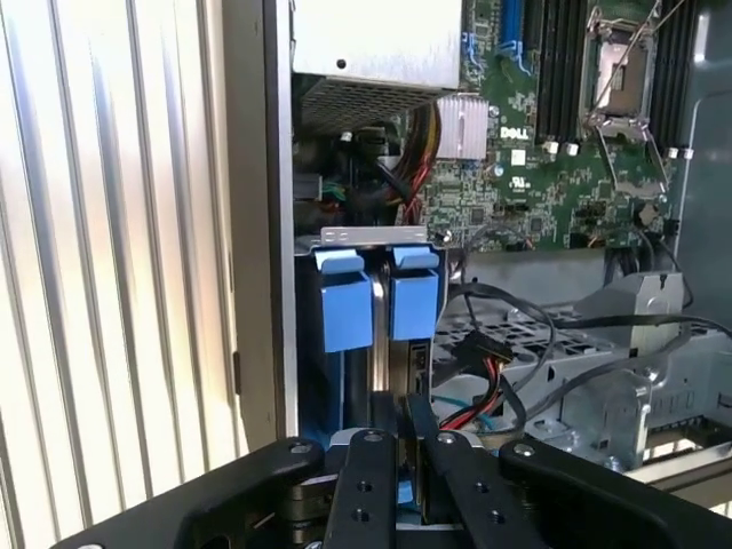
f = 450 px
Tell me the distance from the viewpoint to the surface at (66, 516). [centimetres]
Around 31.2 centimetres.

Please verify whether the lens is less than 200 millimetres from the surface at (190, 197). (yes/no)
No.

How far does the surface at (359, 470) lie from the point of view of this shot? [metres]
Around 0.100 metres.

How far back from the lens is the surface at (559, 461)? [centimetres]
Around 10.5 centimetres.

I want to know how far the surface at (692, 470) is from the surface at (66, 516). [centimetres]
Around 40.5 centimetres.

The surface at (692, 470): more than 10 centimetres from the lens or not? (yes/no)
Yes.

